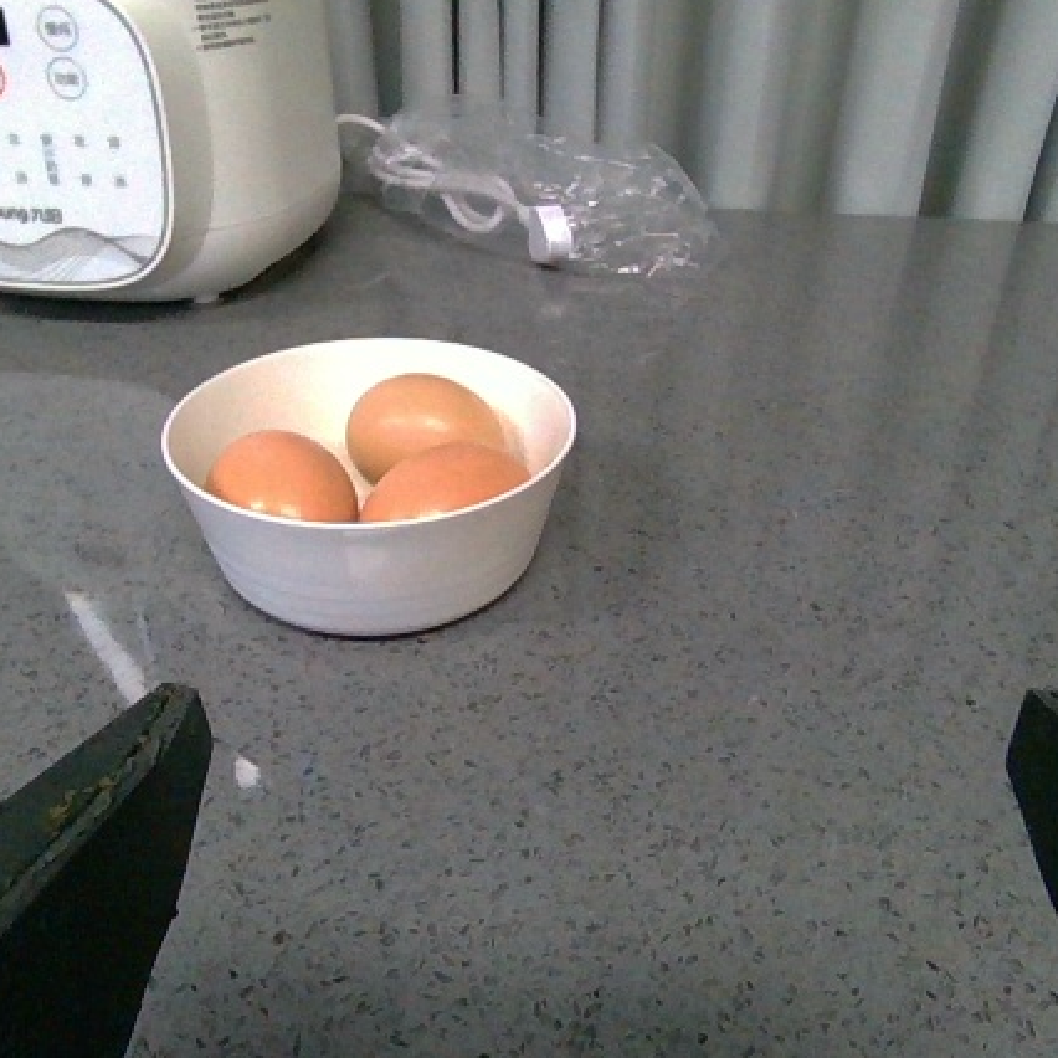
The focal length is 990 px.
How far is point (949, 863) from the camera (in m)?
0.215
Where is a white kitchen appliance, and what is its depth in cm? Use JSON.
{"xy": [88, 73], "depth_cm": 40.4}
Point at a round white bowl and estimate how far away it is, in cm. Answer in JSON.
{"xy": [341, 579], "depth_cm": 25.3}
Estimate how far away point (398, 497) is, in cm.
26.2
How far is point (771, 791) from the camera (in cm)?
23.1
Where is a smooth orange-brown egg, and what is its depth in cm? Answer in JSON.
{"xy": [274, 470], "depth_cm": 26.9}
